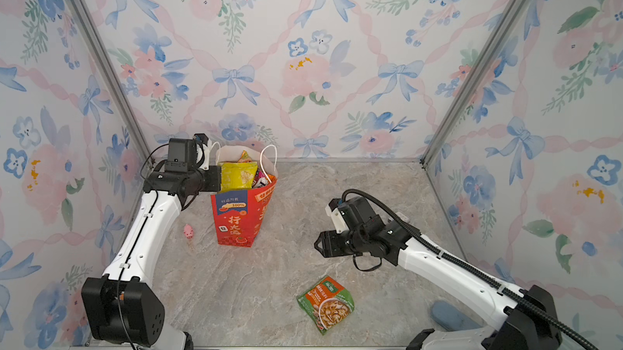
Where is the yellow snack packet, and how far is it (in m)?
(235, 176), 0.865 m
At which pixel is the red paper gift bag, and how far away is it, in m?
(240, 215), 0.858 m
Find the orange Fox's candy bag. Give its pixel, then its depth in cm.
(260, 180), 87.5 cm
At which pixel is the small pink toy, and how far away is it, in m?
(188, 231), 0.987 m
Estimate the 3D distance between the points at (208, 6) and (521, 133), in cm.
94.4
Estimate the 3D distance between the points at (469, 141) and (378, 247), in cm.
72.8
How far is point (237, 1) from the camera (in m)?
0.82
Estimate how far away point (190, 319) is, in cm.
83.0
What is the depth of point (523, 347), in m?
0.40
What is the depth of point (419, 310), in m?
0.85
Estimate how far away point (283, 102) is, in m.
1.06
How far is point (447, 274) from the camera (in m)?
0.49
